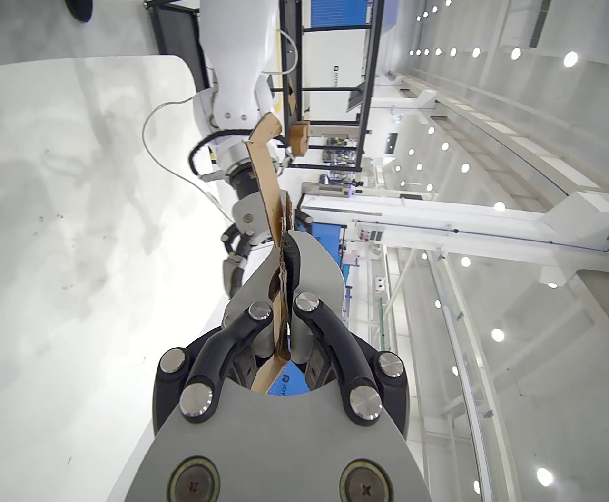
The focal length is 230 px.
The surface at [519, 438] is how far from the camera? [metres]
About 2.653 metres from the camera.

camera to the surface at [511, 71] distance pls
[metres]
The surface at [511, 71] sits about 3.221 metres away.

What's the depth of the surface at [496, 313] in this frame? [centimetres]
Around 344.0 centimetres.

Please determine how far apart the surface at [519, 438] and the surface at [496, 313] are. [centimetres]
Around 171.4 centimetres, point to point.

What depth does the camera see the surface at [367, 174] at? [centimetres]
The surface at [367, 174] sits about 559.6 centimetres away.

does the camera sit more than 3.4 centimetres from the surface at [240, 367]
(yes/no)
yes

